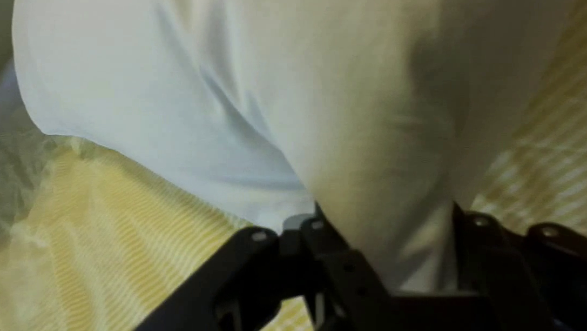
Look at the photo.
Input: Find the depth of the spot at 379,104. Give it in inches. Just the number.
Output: 4.5
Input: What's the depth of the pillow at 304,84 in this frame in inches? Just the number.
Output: 4.8
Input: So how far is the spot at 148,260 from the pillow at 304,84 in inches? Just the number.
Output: 12.1
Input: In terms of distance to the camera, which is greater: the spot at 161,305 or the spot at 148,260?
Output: spot at 148,260
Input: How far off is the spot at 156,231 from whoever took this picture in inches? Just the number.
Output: 15.0
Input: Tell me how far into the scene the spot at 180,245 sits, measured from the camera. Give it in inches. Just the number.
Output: 13.7
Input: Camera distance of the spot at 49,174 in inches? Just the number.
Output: 28.5
